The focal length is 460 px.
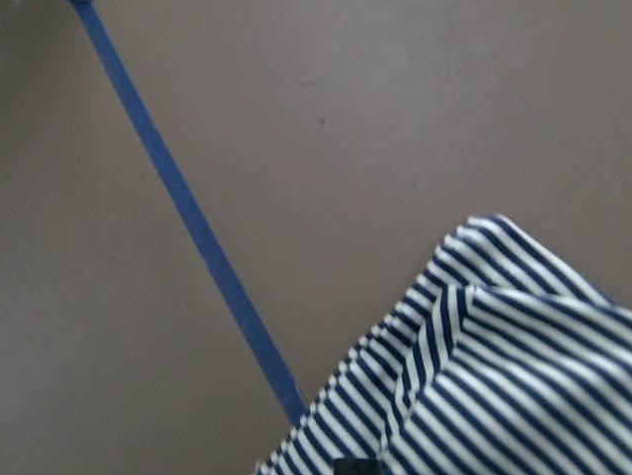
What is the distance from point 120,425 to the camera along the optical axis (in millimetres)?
204

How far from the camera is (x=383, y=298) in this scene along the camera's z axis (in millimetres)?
188

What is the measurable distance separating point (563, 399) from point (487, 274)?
1.92 inches

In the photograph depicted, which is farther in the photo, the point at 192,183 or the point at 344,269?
the point at 192,183

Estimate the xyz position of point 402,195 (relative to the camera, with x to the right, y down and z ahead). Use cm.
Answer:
(3.7, -1.8, 19.5)

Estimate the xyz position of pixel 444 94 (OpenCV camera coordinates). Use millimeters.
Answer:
(56, -62, 201)

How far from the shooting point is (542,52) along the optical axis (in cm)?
19.4

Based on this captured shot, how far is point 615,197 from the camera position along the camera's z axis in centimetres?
17.4

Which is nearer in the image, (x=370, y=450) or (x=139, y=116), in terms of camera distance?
(x=370, y=450)

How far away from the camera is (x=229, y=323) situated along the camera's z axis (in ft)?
0.662

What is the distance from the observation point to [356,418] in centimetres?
17.5

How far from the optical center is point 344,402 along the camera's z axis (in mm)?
178

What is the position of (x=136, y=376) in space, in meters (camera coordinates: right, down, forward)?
(-0.080, 0.062, 0.208)

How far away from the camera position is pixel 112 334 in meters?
0.215

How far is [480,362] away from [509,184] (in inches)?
2.79

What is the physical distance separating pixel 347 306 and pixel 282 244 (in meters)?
0.040

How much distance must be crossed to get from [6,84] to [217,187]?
0.157 m

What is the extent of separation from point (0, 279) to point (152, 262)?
3.51 inches

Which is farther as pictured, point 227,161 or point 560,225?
point 227,161

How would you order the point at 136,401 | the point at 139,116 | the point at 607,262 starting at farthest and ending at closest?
1. the point at 139,116
2. the point at 136,401
3. the point at 607,262

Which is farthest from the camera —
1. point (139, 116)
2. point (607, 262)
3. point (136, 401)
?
point (139, 116)

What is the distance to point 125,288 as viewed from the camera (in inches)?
8.62

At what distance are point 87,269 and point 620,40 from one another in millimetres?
257
